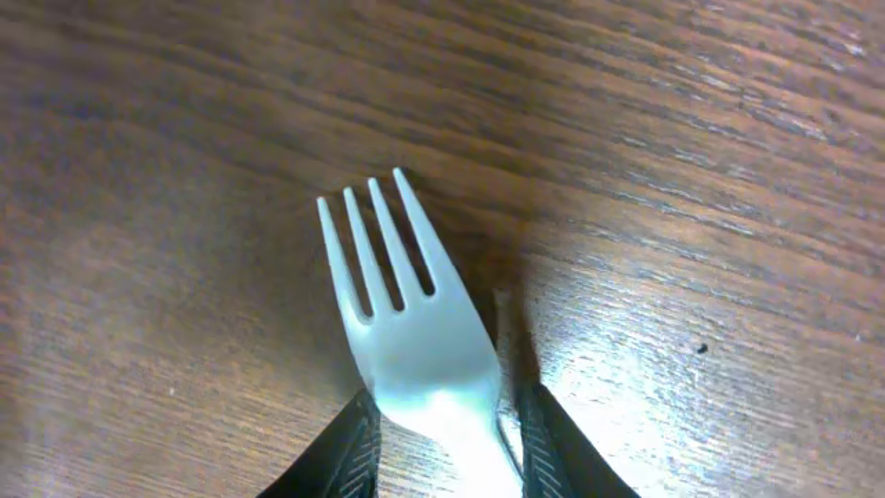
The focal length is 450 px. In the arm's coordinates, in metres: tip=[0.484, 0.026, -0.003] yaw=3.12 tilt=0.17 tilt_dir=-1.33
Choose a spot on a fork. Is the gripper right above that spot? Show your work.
Fork: at (422, 350)
Where the gripper would land: (437, 412)
Error right in the picture ≈ -0.003 m
Error up in the picture ≈ 0.015 m
Picture right, in the arm's axes = (cos(yaw), sin(yaw)) = (cos(3.12), sin(3.12)) = (-1.000, 0.022)
Picture up, in the arm's axes = (-sin(yaw), cos(yaw)) = (-0.022, -1.000)
Move = error right * picture right + error up * picture up = -0.003 * (-1.000, 0.022) + 0.015 * (-0.022, -1.000) = (0.003, -0.015) m
Target = tip + move = (0.484, 0.026) + (0.003, -0.015) = (0.487, 0.011) m
Distance to move = sqrt(0.003^2 + (-0.015)^2) = 0.015 m
Lined up (within 0.02 m)? 0.015 < 0.02, so yes
